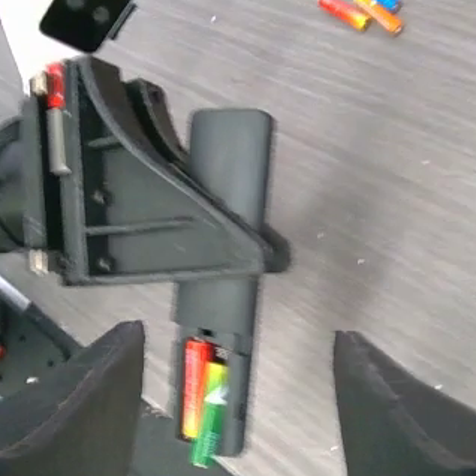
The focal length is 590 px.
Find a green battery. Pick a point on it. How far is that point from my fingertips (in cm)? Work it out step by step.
Where the fingertips would meet: at (236, 341), depth ≈ 14.9 cm
Green battery: at (217, 374), depth ≈ 25.1 cm
Forward = object depth - fingertip depth = 25.1 - 14.9 = 10.2 cm
Right of the fingertips ≈ -1.0 cm
Down from the fingertips ≈ 2.7 cm
Distance = √(forward² + right² + down²) = √(10.2² + (-1.0)² + 2.7²) = 10.6 cm
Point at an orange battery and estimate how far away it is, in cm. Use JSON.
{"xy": [389, 23], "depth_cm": 40.0}
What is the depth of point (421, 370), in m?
0.368
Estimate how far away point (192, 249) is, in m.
0.245
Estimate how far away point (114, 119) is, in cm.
24.5
